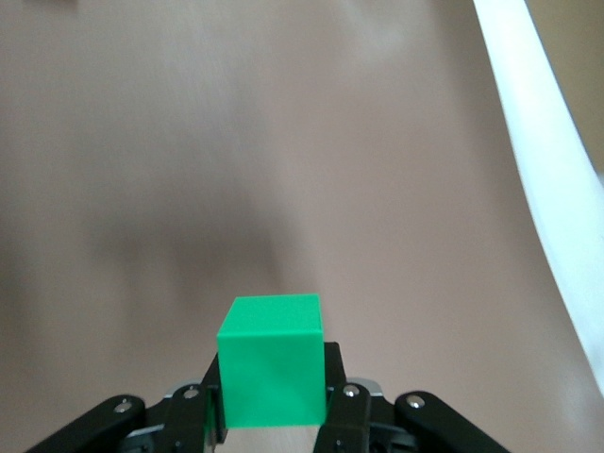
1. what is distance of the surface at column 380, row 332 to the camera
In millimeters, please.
It's about 249 mm away.
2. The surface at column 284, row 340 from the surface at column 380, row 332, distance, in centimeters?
About 14.9 cm apart.
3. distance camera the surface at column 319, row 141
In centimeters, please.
The depth is 26.8 cm.
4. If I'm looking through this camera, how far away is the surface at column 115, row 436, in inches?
Close to 3.9 in.
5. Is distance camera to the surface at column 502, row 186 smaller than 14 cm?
no
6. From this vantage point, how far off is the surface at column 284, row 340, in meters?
It's 0.116 m away.
